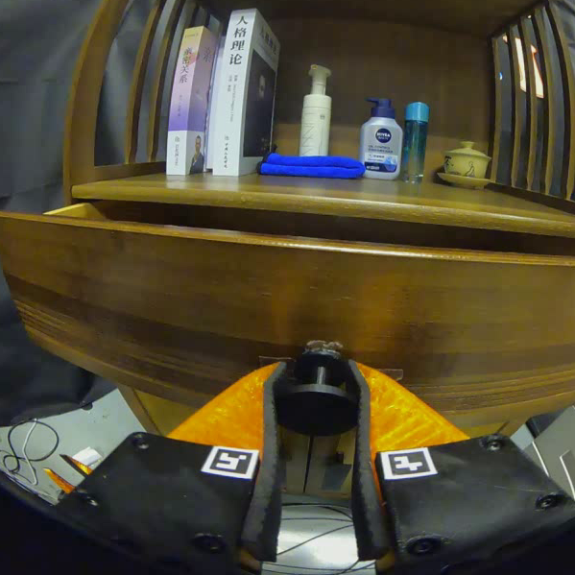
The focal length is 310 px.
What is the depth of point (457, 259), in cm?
12.7
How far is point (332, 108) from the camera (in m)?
0.52
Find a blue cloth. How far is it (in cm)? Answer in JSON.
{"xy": [323, 167], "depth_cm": 39.9}
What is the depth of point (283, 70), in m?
0.50
